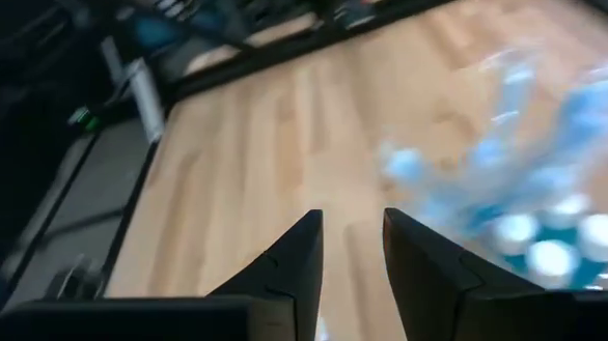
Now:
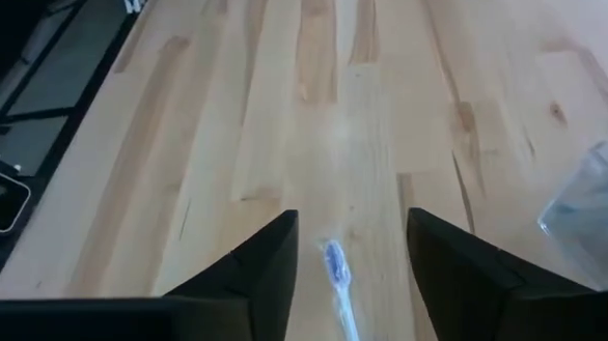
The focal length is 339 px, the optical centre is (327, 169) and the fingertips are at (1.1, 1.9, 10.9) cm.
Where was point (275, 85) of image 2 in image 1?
[261, 180]
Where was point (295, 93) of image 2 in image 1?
[275, 185]
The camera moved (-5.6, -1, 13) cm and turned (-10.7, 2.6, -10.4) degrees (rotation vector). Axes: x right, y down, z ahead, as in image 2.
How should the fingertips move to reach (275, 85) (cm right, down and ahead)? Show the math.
Same point in image 1: (261, 180)
Lens distortion: small
Without the rotation = (261, 180) rotated by (10.7, -2.6, 10.4) degrees = (249, 102)
Disparity in x = 249 - 275 = -26 px
Pixels from centre = 249 - 327 = -78 px
Depth = (focal length * move right - pixels from centre * move ahead) / disparity = (339 * (-5.6) - (-78) * 13) / (-26) = (-1898.4 - (-1014)) / (-26) = -884.4 / (-26) = 34.0 cm
Right of the camera = (x - centre x) * depth / focal length = (275 - 327) * 34.0 / 339 = -5.2 cm
Down from the camera = (y - centre y) * depth / focal length = (85 - 169) * 34.0 / 339 = -8.4 cm
From the fingertips = (right, down, depth) - fingertips = (-5.2, -8.4, 34.0) - (1.1, 1.9, 10.9) = (-6.3, -10.3, 23.1) cm
Between the fingers? no
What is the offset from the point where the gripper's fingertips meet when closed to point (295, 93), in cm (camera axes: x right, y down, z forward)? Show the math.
Same point in image 1: (275, 185)
Lens distortion: small
Without the rotation = (275, 185) rotated by (10.7, -2.6, 10.4) degrees = (262, 110)
Disparity in x = 262 - 295 = -33 px
Pixels from centre = 262 - 327 = -65 px
Depth = (focal length * move right - pixels from centre * move ahead) / disparity = (339 * (-5.6) - (-65) * 13) / (-33) = (-1898.4 - (-845)) / (-33) = -1053.4 / (-33) = 31.9 cm
Right of the camera = (x - centre x) * depth / focal length = (295 - 327) * 31.9 / 339 = -3.0 cm
Down from the camera = (y - centre y) * depth / focal length = (93 - 169) * 31.9 / 339 = -7.2 cm
From the fingertips = (right, down, depth) - fingertips = (-3.0, -7.2, 31.9) - (1.1, 1.9, 10.9) = (-4.1, -9.1, 21.0) cm
Between the fingers? no
